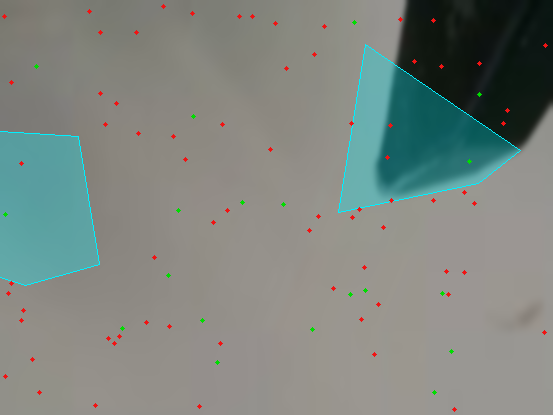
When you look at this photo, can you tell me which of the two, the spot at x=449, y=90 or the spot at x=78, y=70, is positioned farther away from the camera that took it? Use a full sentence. Of the spot at x=449, y=90 and the spot at x=78, y=70, the camera is farther from the spot at x=78, y=70.
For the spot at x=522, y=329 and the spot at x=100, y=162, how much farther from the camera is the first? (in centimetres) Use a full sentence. Along the optical axis, the spot at x=522, y=329 is offset behind the spot at x=100, y=162 by 4.1 centimeters.
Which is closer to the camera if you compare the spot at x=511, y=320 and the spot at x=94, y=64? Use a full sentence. When the spot at x=511, y=320 and the spot at x=94, y=64 are compared by distance to the camera, the closer is the spot at x=94, y=64.
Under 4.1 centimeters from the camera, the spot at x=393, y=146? no
